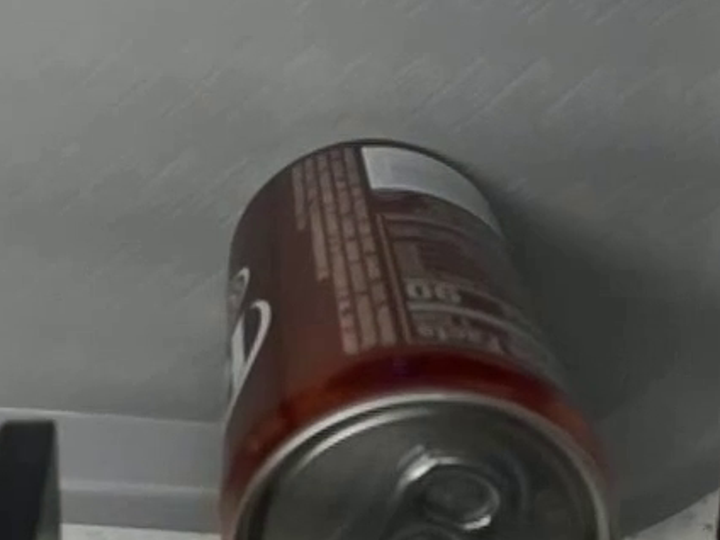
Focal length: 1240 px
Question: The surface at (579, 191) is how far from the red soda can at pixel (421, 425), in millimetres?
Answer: 113

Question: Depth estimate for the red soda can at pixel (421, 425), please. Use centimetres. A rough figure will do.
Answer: 17

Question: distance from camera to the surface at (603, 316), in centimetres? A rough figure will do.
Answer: 28

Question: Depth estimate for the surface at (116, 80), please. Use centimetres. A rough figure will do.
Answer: 25

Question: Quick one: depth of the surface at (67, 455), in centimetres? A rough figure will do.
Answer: 28

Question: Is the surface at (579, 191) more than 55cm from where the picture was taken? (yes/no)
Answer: No

